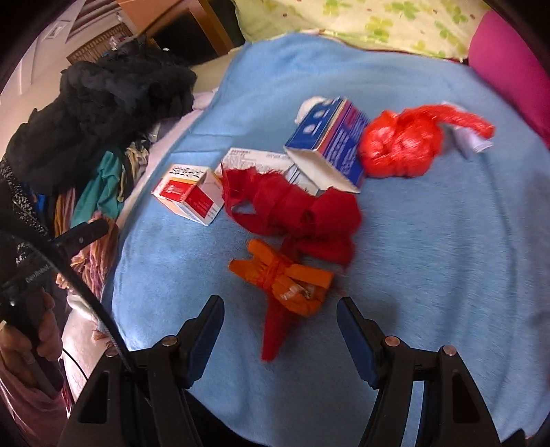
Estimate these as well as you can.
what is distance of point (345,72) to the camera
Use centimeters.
roughly 29.9 centimeters
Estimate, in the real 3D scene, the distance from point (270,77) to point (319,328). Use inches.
roughly 20.0 inches
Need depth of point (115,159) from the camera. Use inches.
roughly 14.6 inches
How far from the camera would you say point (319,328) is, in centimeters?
roughly 13.9 centimeters
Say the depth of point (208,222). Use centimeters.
roughly 21.7 centimeters
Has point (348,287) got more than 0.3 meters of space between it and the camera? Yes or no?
no
